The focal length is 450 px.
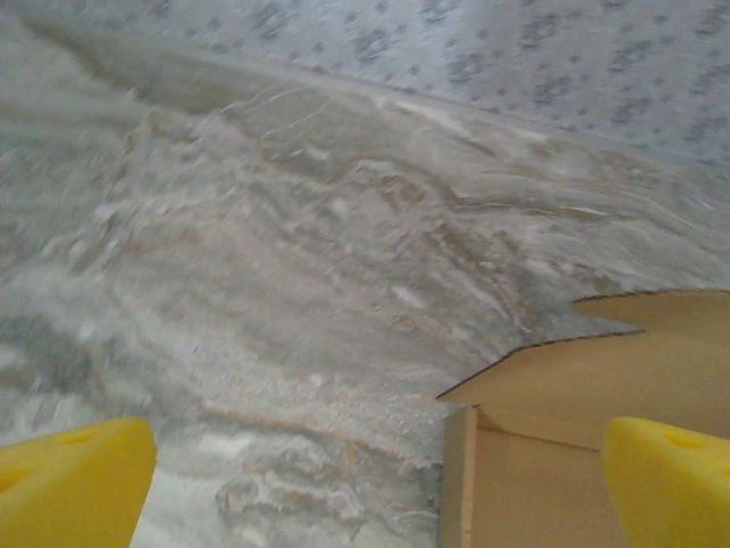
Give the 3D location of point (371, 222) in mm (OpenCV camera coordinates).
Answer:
(1, -52, 442)

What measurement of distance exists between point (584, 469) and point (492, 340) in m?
0.132

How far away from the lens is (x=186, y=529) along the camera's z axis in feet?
0.968

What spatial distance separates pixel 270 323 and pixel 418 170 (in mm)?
234

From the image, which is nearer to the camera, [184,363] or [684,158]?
[184,363]

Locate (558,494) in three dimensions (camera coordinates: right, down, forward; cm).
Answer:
(15.4, 18.1, 36.5)

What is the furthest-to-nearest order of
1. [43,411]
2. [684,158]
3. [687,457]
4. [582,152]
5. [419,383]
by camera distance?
[684,158], [582,152], [419,383], [43,411], [687,457]

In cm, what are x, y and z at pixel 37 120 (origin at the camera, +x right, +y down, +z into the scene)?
(-30.5, -14.1, 40.4)

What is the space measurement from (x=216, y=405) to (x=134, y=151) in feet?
0.822

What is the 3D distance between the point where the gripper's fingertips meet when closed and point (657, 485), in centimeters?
5.1

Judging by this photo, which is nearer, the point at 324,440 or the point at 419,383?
the point at 324,440

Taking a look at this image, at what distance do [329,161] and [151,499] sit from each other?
332mm

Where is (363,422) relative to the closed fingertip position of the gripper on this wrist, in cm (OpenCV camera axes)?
(-0.7, 8.2, 26.1)

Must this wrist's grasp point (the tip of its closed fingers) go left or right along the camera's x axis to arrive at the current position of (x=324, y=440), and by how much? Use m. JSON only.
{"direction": "left", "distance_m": 0.037}

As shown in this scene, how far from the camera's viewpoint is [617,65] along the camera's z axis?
1.708 feet

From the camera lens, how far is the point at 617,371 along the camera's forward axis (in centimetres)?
22.8

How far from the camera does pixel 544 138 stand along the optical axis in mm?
563

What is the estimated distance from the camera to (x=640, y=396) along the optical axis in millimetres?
258

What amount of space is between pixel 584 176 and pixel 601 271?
0.437 feet

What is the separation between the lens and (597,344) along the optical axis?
0.196 meters

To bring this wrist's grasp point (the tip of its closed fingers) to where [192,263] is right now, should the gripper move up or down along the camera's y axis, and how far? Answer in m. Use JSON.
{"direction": "up", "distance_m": 0.045}

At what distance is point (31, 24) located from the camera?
452 mm

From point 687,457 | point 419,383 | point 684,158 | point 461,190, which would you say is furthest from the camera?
point 684,158

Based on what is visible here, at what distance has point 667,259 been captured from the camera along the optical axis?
1.701ft

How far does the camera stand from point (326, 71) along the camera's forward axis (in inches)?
20.91

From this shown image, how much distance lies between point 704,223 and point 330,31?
51.7 cm
